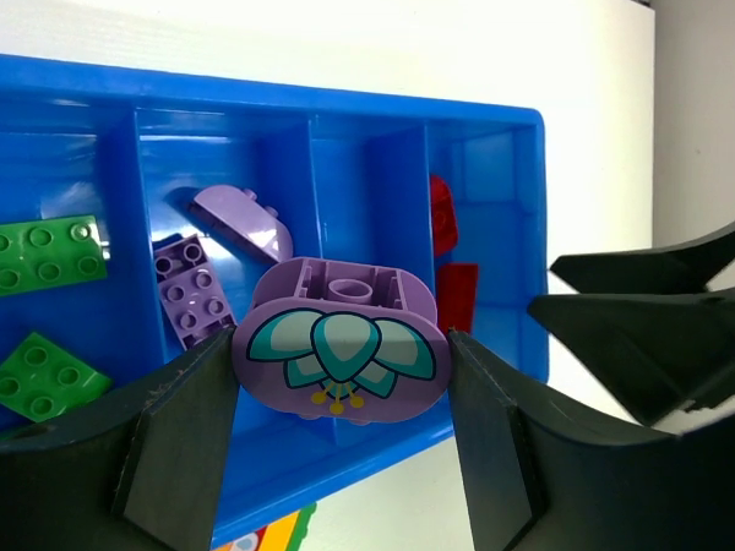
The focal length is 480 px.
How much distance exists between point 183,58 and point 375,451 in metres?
0.239

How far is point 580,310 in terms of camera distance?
24.2 cm

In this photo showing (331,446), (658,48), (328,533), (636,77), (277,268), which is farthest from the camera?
(658,48)

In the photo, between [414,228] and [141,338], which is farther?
[414,228]

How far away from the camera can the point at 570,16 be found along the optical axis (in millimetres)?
484

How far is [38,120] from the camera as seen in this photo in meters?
0.197

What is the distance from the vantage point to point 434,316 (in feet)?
0.501

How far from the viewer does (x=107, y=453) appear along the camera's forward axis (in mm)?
70

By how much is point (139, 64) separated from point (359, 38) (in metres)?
0.151

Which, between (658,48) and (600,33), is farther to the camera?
(658,48)

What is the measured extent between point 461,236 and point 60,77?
277mm

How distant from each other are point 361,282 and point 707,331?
16.6cm

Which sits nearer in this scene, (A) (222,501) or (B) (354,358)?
(B) (354,358)

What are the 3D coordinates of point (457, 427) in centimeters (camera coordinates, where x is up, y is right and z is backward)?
(-4.1, 2.4, -12.9)

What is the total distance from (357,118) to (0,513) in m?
0.226

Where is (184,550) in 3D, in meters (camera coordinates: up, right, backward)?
(-0.057, -0.038, -0.098)

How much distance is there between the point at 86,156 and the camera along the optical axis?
0.757 feet

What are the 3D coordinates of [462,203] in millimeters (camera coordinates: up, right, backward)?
(55, 72, -367)

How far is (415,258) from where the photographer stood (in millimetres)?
308

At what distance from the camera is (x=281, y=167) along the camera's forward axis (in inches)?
10.36

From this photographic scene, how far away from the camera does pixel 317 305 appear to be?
12.8cm

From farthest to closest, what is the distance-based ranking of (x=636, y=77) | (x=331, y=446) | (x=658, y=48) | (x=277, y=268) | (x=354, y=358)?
(x=658, y=48) → (x=636, y=77) → (x=331, y=446) → (x=277, y=268) → (x=354, y=358)
